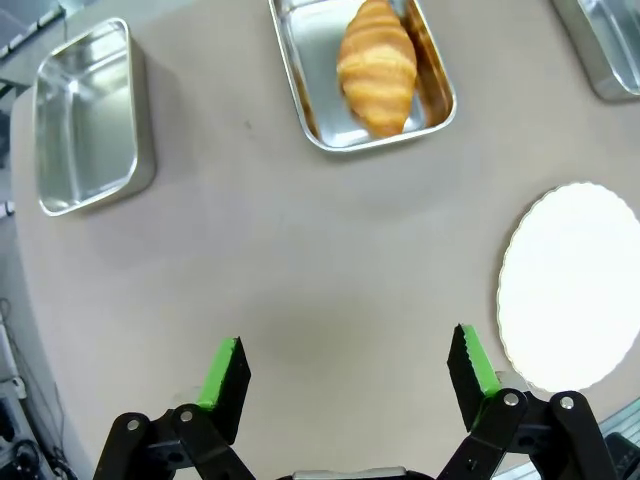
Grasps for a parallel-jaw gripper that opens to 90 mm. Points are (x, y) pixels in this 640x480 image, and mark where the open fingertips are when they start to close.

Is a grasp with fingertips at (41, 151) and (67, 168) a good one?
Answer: No

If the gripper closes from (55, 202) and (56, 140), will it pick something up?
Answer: No

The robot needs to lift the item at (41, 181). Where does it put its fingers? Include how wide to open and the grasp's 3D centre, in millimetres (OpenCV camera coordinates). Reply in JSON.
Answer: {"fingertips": [[124, 95], [163, 78]], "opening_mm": 44, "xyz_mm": [-172, -154, 300]}

